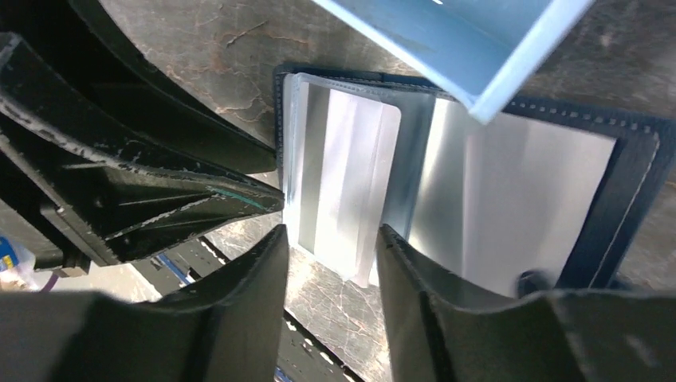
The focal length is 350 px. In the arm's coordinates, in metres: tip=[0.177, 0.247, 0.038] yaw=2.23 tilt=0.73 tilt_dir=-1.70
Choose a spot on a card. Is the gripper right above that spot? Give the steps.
Card: pixel (351, 176)
Spot straight below the gripper: (348, 219)
Offset right in the picture ≈ 0.001 m
Offset up in the picture ≈ 0.021 m
Picture right, in the arm's axes = (cos(yaw), sin(yaw)) = (cos(2.23), sin(2.23)) = (-0.612, 0.790)
Picture up, in the arm's axes = (-sin(yaw), cos(yaw)) = (-0.790, -0.612)
Move = offset right × picture right + offset up × picture up = 0.001 × (-0.612, 0.790) + 0.021 × (-0.790, -0.612) = (-0.017, -0.012) m
Target = tip + move = (0.177, 0.247) + (-0.017, -0.012) = (0.160, 0.235) m
Distance to move = √((-0.017)² + (-0.012)²) = 0.021 m
Lined up (within 0.02 m)? 0.021 ≥ 0.02, so no
